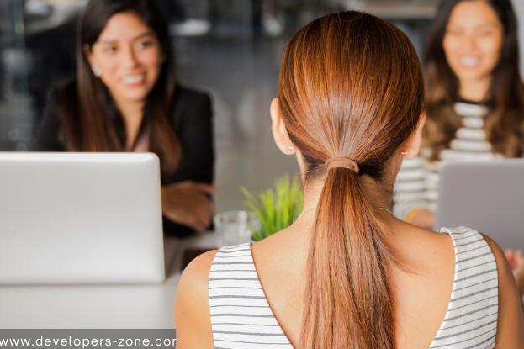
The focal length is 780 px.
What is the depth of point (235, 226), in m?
1.89
